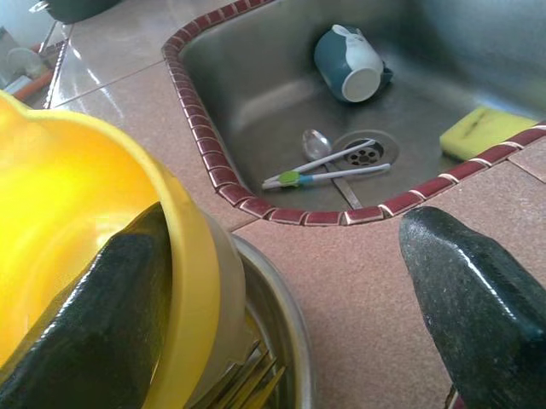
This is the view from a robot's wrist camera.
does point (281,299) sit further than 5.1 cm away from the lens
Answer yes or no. Yes
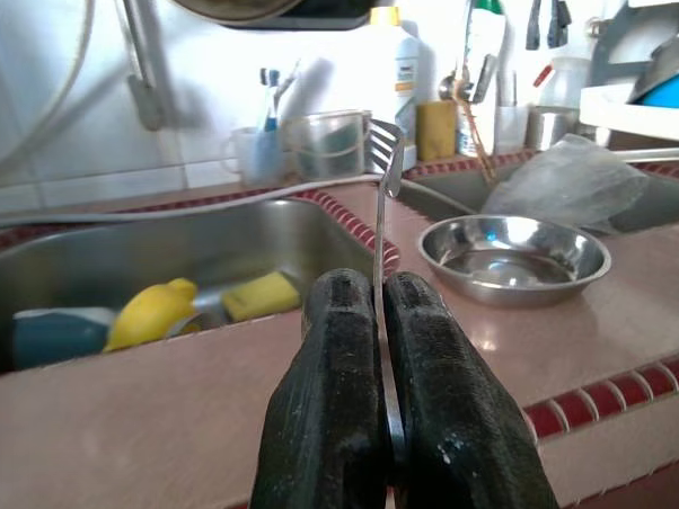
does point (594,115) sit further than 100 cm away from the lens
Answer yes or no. No
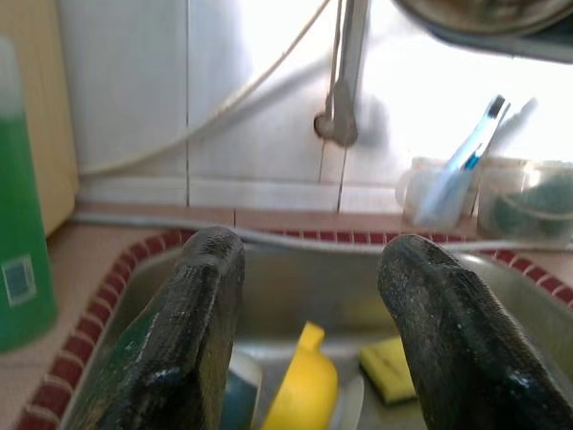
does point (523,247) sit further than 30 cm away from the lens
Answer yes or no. Yes
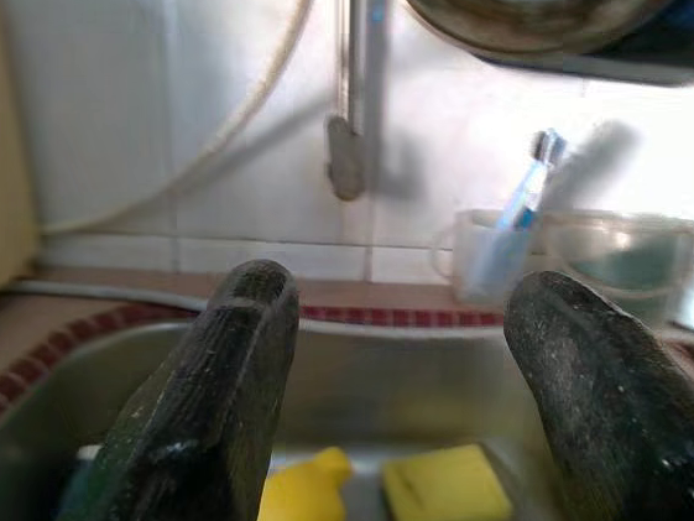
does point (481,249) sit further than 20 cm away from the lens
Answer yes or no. Yes
